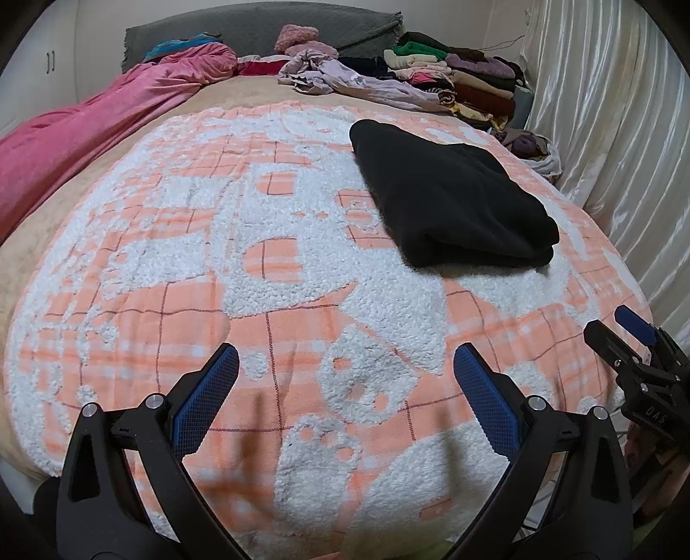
**Question:** At what distance from the camera does pixel x=368, y=367 appear?
**Answer:** Somewhere near 153 millimeters.

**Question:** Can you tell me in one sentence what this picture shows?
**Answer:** Black gripper jaws with blue pads reach over a peach-and-white checked blanket with a folded black cloth on it, while a pile of clothes and a pink cloth lie farther back.

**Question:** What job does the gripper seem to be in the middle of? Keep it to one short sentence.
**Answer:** It seems to be folding clothes or other fabric items.

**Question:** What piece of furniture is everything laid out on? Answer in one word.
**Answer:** Bed

